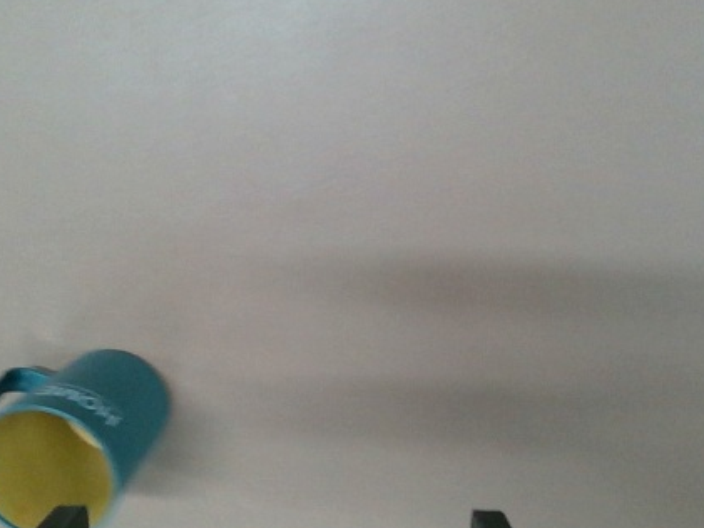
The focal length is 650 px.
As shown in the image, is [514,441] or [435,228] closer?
[435,228]

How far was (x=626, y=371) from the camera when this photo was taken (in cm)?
40.0

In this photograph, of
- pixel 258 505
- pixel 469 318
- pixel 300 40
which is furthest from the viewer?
pixel 258 505

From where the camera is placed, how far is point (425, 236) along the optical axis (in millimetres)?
391

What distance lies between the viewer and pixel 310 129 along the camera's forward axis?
381 mm

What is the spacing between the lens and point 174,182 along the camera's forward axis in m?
0.39

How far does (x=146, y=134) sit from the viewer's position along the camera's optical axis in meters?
0.39

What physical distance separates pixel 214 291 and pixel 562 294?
21.3 centimetres

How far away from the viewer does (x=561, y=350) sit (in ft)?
1.31

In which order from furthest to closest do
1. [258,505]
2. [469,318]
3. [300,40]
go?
[258,505]
[469,318]
[300,40]

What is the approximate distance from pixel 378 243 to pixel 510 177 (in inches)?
3.37

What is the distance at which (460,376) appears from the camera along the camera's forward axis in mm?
408

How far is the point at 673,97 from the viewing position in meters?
0.37

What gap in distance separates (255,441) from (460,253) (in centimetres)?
18.3

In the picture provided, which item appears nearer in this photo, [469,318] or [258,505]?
[469,318]

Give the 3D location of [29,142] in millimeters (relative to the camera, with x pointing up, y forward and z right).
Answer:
(75, 392, -198)

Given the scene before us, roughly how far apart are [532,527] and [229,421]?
0.21 m

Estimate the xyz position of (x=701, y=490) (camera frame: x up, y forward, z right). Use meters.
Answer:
(-0.145, 0.414, 0.224)

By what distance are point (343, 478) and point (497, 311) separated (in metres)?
0.15

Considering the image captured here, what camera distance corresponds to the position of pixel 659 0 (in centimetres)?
35.6

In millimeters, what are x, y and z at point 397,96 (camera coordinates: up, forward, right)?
(96, 375, 25)

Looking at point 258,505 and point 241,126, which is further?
point 258,505

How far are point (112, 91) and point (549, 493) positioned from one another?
14.68 inches
